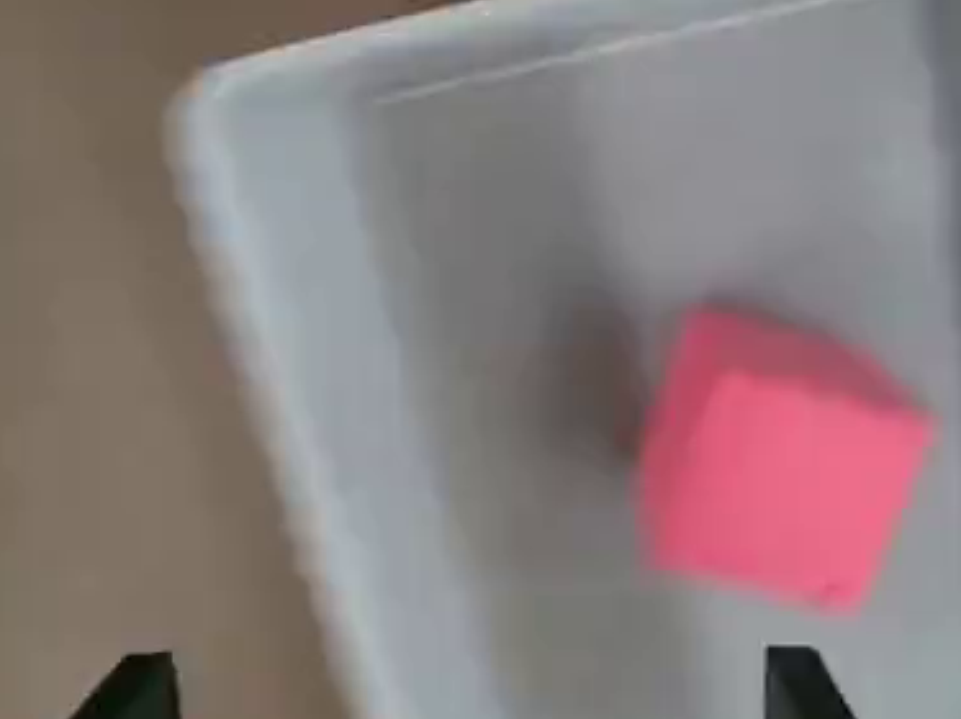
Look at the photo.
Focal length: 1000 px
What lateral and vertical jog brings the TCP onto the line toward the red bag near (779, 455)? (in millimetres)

right 72mm, up 4mm

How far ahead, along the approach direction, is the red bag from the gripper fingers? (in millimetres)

105mm

